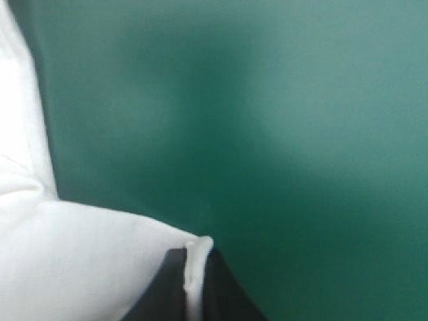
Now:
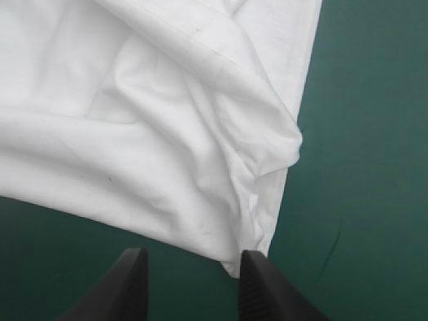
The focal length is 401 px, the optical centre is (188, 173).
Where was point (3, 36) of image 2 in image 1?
out of view
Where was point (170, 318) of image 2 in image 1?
out of view
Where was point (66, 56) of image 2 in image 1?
out of view
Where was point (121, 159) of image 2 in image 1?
out of view
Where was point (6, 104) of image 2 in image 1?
out of view
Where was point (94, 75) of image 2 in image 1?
out of view
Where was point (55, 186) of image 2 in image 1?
out of view
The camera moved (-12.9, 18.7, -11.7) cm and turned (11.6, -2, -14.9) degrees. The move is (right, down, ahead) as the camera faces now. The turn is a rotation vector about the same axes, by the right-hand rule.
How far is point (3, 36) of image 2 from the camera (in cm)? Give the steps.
In image 1: out of view, so can't triangulate
Depth by eye ≈ 26.2 cm
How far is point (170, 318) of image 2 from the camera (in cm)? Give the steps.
In image 1: out of view, so can't triangulate
Depth by eye ≈ 26.5 cm
